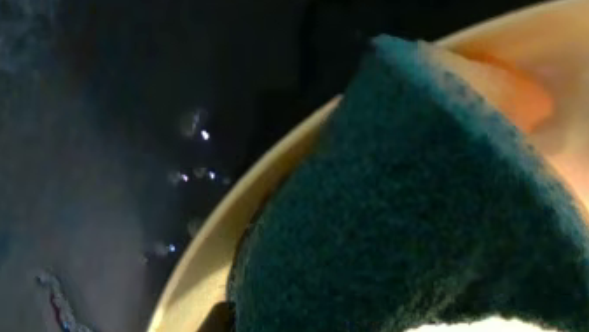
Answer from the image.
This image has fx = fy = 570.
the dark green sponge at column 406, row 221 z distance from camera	8.3 centimetres
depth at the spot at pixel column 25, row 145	11.5 centimetres
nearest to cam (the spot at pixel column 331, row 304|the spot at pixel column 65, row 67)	the spot at pixel column 331, row 304
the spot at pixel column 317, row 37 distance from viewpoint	10.1 centimetres
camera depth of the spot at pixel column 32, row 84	11.1 centimetres
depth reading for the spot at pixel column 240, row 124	10.6 centimetres
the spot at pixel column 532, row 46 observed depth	9.6 centimetres
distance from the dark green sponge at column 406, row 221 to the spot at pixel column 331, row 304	1.6 centimetres
